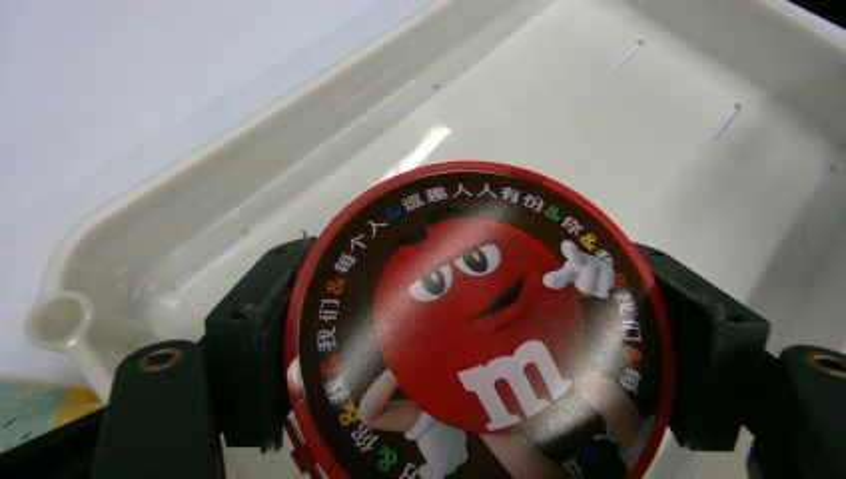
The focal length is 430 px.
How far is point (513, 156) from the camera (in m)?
0.21
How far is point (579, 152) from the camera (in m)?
0.21
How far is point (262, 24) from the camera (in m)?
0.23
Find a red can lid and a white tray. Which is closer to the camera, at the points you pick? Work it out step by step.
Red can lid: pixel (479, 344), depth ≈ 7.1 cm
White tray: pixel (665, 102), depth ≈ 23.1 cm
Compare the depths: 7.1 < 23.1
Answer: red can lid
